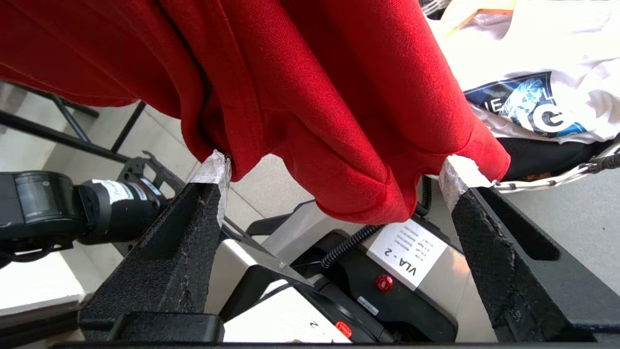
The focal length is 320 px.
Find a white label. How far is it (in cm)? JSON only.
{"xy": [408, 248], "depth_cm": 54.0}
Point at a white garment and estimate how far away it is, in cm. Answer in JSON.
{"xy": [534, 59], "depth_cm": 42.8}
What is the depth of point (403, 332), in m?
0.536
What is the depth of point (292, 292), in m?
0.380
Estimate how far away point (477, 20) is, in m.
0.481
